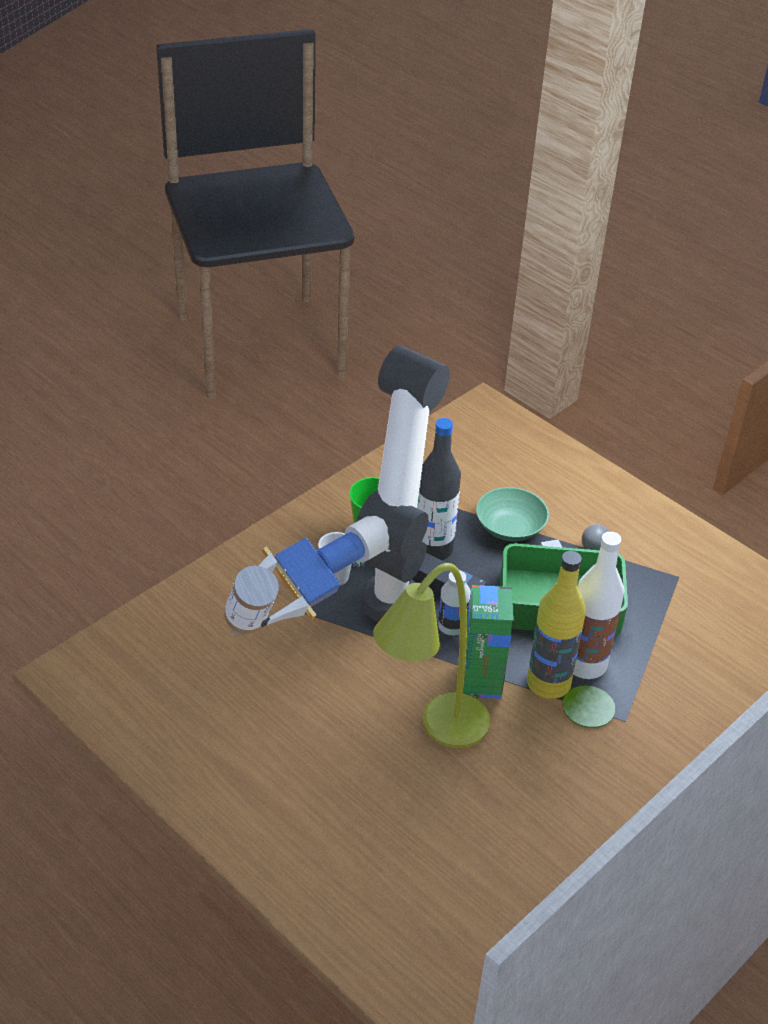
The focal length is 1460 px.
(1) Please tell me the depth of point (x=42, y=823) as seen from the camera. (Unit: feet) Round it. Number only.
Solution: 10
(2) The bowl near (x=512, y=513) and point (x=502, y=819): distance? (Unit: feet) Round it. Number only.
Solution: 2
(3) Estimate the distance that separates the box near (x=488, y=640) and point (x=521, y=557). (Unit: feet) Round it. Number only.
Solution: 1
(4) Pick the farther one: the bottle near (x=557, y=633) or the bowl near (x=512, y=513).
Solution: bowl
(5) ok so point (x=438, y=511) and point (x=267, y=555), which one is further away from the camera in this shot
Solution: point (x=438, y=511)
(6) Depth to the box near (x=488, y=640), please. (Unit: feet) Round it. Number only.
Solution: 8
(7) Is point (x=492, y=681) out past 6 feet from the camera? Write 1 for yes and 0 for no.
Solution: 1
